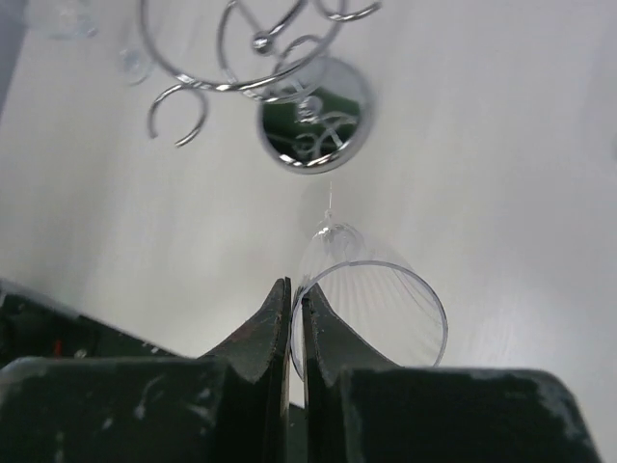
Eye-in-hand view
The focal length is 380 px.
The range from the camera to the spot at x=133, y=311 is 0.528 m.
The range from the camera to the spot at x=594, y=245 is 0.369 m.
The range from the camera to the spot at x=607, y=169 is 0.371 m.
